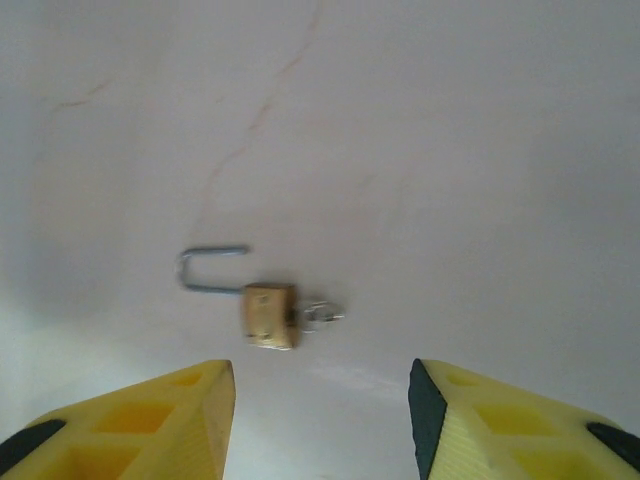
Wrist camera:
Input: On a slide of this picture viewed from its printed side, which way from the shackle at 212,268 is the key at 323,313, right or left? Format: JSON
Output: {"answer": "right"}
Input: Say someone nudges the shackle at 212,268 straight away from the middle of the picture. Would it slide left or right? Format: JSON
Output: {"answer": "left"}
